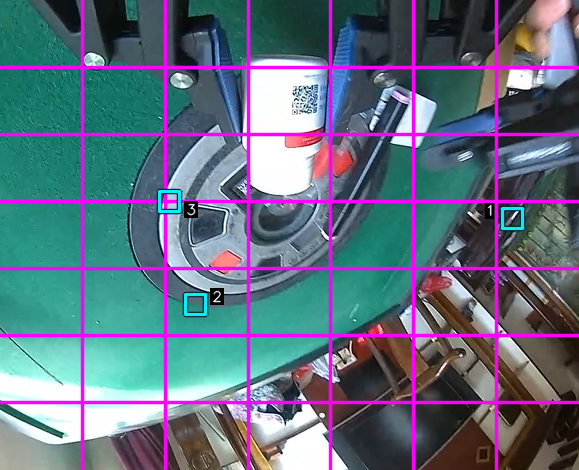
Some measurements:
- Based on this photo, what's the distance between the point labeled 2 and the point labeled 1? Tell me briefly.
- Approximately 68.6 inches.
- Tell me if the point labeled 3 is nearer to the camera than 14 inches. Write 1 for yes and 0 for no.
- 1
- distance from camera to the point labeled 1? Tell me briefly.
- I'd estimate 52.7 inches.
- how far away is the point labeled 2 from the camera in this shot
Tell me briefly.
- Somewhere near 10.1 inches.
